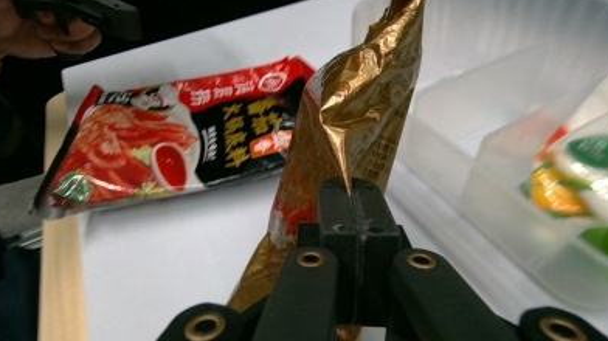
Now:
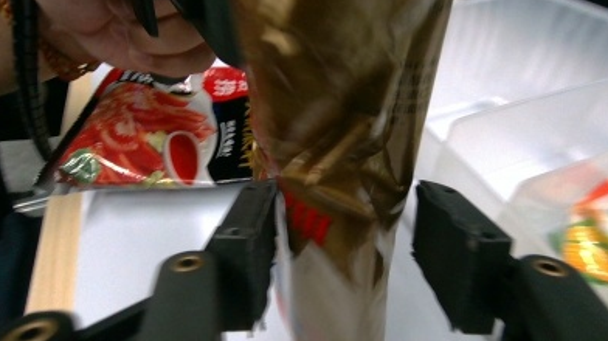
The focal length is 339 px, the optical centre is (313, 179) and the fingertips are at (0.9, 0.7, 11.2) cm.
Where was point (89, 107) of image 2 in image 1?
[71, 133]
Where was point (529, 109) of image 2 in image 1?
[484, 75]
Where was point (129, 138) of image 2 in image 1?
[116, 156]
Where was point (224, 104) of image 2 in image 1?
[202, 113]
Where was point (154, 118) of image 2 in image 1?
[137, 134]
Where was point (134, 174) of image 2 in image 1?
[125, 188]
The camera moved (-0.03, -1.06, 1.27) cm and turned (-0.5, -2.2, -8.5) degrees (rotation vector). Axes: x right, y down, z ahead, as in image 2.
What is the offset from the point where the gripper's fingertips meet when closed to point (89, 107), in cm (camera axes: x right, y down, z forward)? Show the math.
Same point in image 1: (71, 133)
Lens distortion: small
With the camera's turn undone = (71, 133) rotated by (0.5, 2.2, 8.5) degrees = (99, 98)
Parallax in x = 99 − 89 = 10 px
Pixels from centre = 99 − 313 = -214 px
Depth = (focal length × move right − pixels from centre × move ahead) / parallax = (339 × (-0.03) − (-214) × 1.27) / 10 = (-10.17 − (-271.78)) / 10 = 261.61 / 10 = 26.2 cm
Right of the camera ≈ -17.5 cm
Down from the camera ≈ -5.6 cm
From the fingertips = (right, down, depth) − fingertips = (-17.5, -5.6, 26.2) − (0.9, 0.7, 11.2) = (-18.4, -6.3, 15.0) cm
Is that point where the fingertips would close? no
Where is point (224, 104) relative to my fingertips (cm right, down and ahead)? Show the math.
Same point in image 1: (202, 113)
Lens distortion: small
With the camera's turn undone = (202, 113) rotated by (0.5, 2.2, 8.5) degrees = (227, 96)
Parallax in y = 96 − 104 = -8 px, too small to triangulate
Estimated depth ≈ 28.1 cm
Right of the camera = (x − centre x) × depth / focal length = (224 − 313) × 28.1 / 339 = -7.4 cm
Down from the camera = (y − centre y) × depth / focal length = (104 − 179) × 28.1 / 339 = -6.2 cm
From the fingertips = (right, down, depth) − fingertips = (-7.4, -6.2, 28.1) − (0.9, 0.7, 11.2) = (-8.3, -6.9, 16.9) cm
Is that point where the fingertips would close? no
